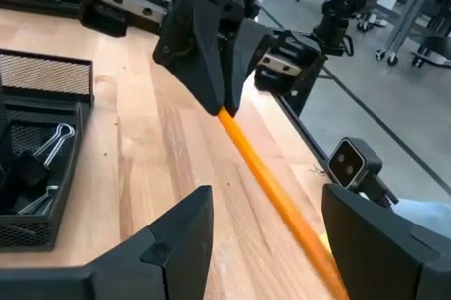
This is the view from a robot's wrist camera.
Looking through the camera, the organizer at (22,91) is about 35 cm away.
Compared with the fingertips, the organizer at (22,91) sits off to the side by 25 cm left.
